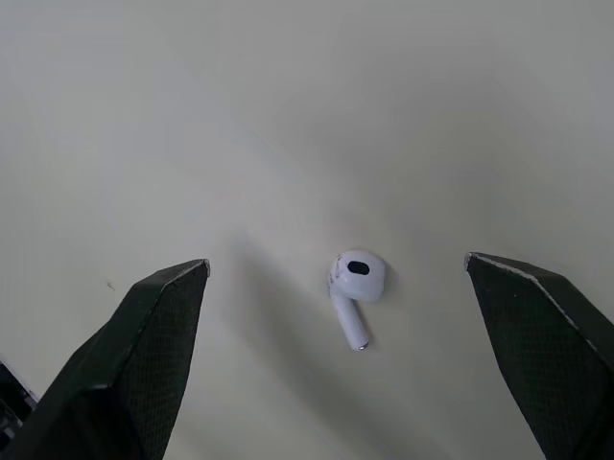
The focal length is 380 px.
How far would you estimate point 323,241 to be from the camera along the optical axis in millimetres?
117

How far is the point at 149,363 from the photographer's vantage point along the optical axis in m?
0.065

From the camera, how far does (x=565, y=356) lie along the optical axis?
64mm

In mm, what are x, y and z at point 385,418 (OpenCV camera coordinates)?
(24, 59, 116)

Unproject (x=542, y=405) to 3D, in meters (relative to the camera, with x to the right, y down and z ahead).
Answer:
(0.045, 0.034, 0.070)

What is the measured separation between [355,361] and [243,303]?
0.040 meters

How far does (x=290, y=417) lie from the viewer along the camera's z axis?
0.122 metres

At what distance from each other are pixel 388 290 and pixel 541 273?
4.7 cm

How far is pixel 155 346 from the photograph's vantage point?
0.068 m

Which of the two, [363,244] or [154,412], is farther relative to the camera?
[363,244]

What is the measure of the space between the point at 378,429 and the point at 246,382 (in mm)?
45

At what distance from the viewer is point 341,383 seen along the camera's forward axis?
118mm

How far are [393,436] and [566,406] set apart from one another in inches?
2.57

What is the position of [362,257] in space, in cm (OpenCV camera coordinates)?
(1.6, 0.8, 11.2)

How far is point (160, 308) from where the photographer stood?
0.232 feet

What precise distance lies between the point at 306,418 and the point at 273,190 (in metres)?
0.075

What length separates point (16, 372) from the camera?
135 millimetres

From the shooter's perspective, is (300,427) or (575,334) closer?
(575,334)

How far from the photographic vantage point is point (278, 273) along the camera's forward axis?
0.120 metres

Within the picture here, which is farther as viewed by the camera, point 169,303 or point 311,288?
point 311,288

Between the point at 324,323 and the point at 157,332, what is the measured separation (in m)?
0.060
